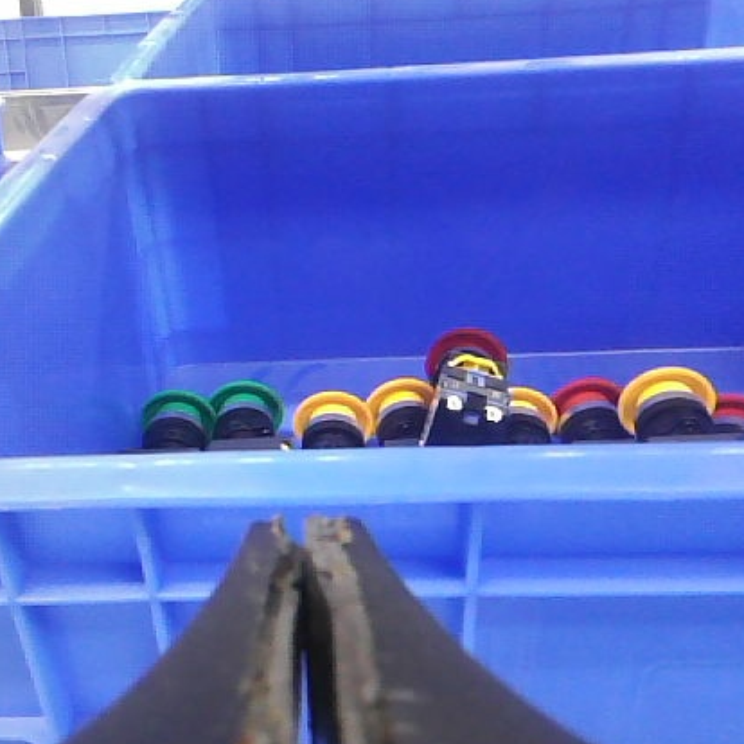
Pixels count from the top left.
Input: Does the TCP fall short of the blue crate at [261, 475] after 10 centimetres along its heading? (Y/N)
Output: N
